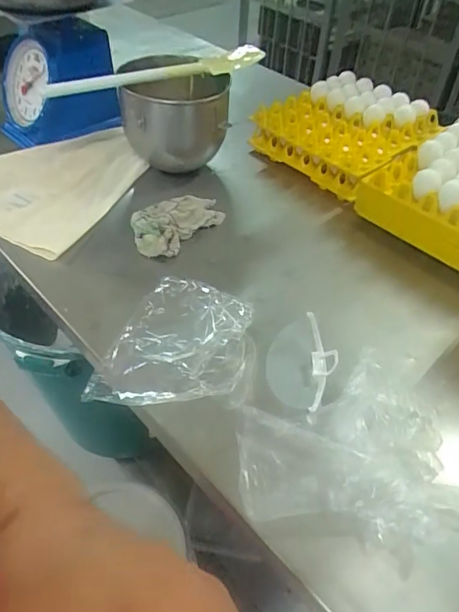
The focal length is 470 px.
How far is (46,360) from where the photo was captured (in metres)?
0.805

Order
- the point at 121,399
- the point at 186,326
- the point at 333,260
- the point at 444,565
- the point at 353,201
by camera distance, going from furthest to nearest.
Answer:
1. the point at 353,201
2. the point at 333,260
3. the point at 186,326
4. the point at 121,399
5. the point at 444,565

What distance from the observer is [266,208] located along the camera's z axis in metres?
0.910

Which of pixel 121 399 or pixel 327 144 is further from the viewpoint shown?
pixel 327 144

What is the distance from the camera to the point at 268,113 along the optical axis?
3.290 ft

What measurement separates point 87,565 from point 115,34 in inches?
80.65

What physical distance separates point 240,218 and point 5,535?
2.467ft

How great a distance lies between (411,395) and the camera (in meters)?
0.584

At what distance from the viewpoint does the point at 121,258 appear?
791mm

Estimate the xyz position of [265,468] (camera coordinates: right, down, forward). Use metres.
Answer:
(0.038, 0.171, 0.489)

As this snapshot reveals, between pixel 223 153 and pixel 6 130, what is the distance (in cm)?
48.8

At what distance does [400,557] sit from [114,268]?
1.840 ft

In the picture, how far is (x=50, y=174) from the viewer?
93.1 centimetres

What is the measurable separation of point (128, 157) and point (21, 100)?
0.307 metres

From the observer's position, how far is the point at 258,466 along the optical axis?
48.9 centimetres

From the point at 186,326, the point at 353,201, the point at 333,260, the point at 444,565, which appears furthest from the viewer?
the point at 353,201

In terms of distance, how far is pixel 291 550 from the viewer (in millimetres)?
479

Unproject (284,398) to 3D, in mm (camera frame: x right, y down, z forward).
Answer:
(69, 116, 586)

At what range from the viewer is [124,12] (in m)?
1.584

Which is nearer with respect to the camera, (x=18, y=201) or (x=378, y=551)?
(x=378, y=551)

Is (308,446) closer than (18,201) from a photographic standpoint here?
Yes

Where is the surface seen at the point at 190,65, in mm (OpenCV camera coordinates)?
(-72, -438, 850)

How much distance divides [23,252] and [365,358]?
1.869 ft
